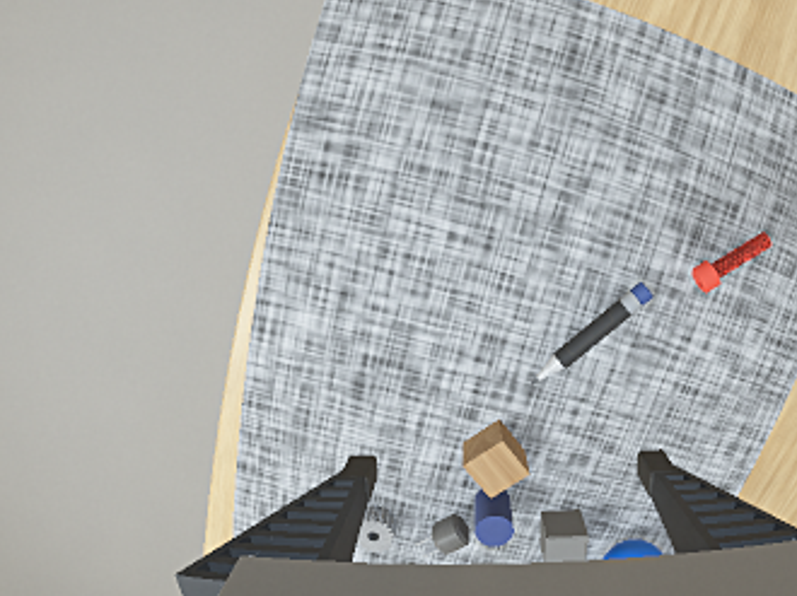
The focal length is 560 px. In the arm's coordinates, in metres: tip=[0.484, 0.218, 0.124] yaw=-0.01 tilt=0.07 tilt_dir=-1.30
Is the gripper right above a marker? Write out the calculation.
Marker: pixel (597, 331)
Going straight down, the gripper lands at: (485, 310)
Error right in the image ≈ 0.071 m
Error up in the image ≈ -0.011 m
Image right, in the arm's axes = (cos(yaw), sin(yaw)) = (cos(-0.01), sin(-0.01)) = (1.000, -0.010)
Image up, in the arm's axes = (-sin(yaw), cos(yaw)) = (0.010, 1.000)
Move = error right × image right + error up × image up = 0.071 × (1.000, -0.010) + (-0.011) × (0.010, 1.000) = (0.071, -0.012) m
Target = tip + move = (0.484, 0.218) + (0.071, -0.012) = (0.555, 0.206) m
Distance to move = √(0.071² + (-0.012)²) = 0.072 m
Lined up (within 0.02 m)? 0.072 ≥ 0.02, so no
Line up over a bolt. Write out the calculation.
Bolt: pixel (730, 259)
Going straight down, the gripper lands at: (485, 310)
Error right in the image ≈ 0.160 m
Error up in the image ≈ 0.039 m
Image right, in the arm's axes = (cos(yaw), sin(yaw)) = (cos(-0.01), sin(-0.01)) = (1.000, -0.010)
Image up, in the arm's axes = (-sin(yaw), cos(yaw)) = (0.010, 1.000)
Move = error right × image right + error up × image up = 0.160 × (1.000, -0.010) + 0.039 × (0.010, 1.000) = (0.160, 0.037) m
Target = tip + move = (0.484, 0.218) + (0.160, 0.037) = (0.644, 0.255) m
Distance to move = √(0.160² + 0.037²) = 0.164 m
Already lined up (within 0.02 m)? 0.164 ≥ 0.02, so no
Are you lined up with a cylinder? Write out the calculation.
Cylinder: pixel (493, 517)
Going straight down, the gripper lands at: (485, 310)
Error right in the image ≈ 0.003 m
Error up in the image ≈ -0.134 m
Image right, in the arm's axes = (cos(yaw), sin(yaw)) = (cos(-0.01), sin(-0.01)) = (1.000, -0.010)
Image up, in the arm's axes = (-sin(yaw), cos(yaw)) = (0.010, 1.000)
Move = error right × image right + error up × image up = 0.003 × (1.000, -0.010) + (-0.134) × (0.010, 1.000) = (0.002, -0.134) m
Target = tip + move = (0.484, 0.218) + (0.002, -0.134) = (0.486, 0.084) m
Distance to move = √(0.002² + (-0.134)²) = 0.134 m
Lined up (within 0.02 m)? 0.134 ≥ 0.02, so no
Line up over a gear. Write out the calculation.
Gear: pixel (377, 529)
Going straight down, the gripper lands at: (485, 310)
Error right in the image ≈ -0.081 m
Error up in the image ≈ -0.158 m
Image right, in the arm's axes = (cos(yaw), sin(yaw)) = (cos(-0.01), sin(-0.01)) = (1.000, -0.010)
Image up, in the arm's axes = (-sin(yaw), cos(yaw)) = (0.010, 1.000)
Move = error right × image right + error up × image up = -0.081 × (1.000, -0.010) + (-0.158) × (0.010, 1.000) = (-0.083, -0.157) m
Target = tip + move = (0.484, 0.218) + (-0.083, -0.157) = (0.401, 0.061) m
Distance to move = √((-0.083)² + (-0.157)²) = 0.178 m
Already lined up (within 0.02 m)? 0.178 ≥ 0.02, so no
